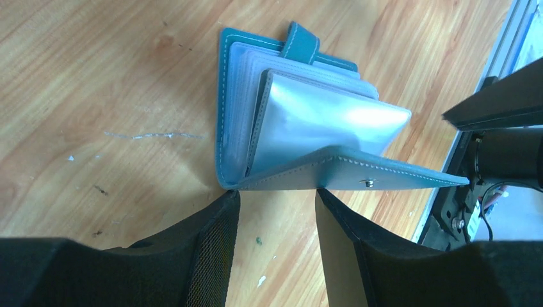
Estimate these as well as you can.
end effector tip to the blue folding card holder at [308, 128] distance (millimetres) = 38
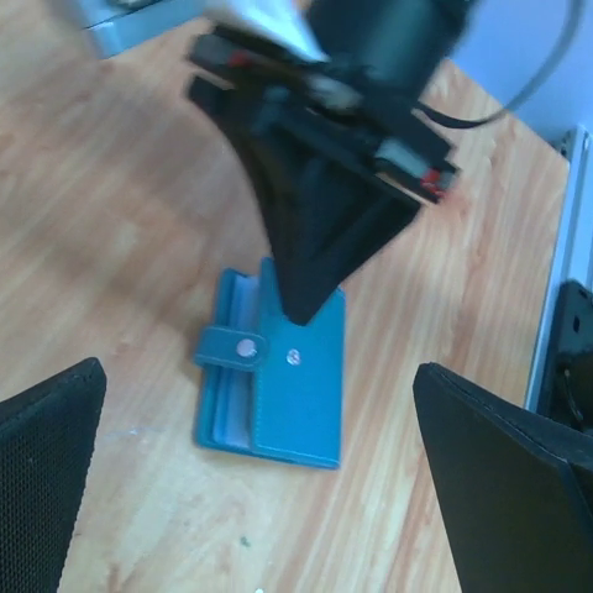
end effector tip to the blue card holder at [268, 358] distance (millimetres) = 124
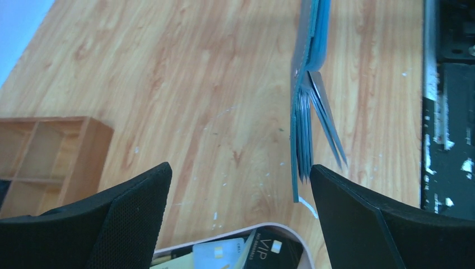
end effector tip to the blue folding card holder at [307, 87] distance (millimetres) = 61
